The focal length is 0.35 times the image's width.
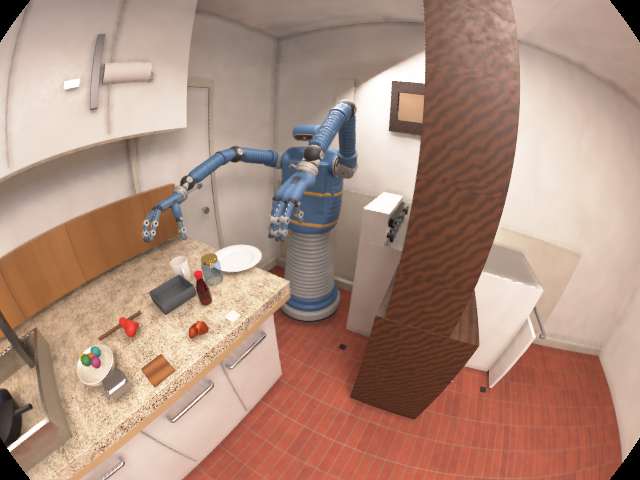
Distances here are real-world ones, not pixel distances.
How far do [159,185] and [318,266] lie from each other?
4.392ft

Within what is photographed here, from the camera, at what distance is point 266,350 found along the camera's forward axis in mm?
1177

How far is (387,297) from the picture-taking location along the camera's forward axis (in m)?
1.018

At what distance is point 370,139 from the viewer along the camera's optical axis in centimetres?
174.2

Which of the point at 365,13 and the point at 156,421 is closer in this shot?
the point at 156,421

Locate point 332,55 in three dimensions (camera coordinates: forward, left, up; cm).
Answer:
(155.5, -11.2, 164.8)

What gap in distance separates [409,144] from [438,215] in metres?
1.227

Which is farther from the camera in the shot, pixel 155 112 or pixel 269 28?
pixel 269 28

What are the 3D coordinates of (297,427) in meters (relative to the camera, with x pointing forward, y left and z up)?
(1.074, 0.141, -1.173)

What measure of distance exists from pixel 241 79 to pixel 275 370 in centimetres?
234.0

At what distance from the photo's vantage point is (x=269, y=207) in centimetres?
246.1

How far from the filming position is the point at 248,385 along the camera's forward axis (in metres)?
1.077

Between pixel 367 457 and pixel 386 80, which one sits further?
pixel 386 80

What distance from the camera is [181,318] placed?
747 millimetres

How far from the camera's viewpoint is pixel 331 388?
135.7cm

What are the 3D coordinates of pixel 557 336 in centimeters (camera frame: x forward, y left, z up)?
(131.6, -259.0, -105.2)

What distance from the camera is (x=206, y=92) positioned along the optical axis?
129.7 cm

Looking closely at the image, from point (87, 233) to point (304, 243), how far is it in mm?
1477

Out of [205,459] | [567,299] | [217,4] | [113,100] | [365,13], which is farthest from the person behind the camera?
[567,299]

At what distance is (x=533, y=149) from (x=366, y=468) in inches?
96.28

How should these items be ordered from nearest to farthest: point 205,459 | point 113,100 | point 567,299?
1. point 113,100
2. point 205,459
3. point 567,299

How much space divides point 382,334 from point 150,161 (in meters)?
1.678

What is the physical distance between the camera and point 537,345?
1.411m
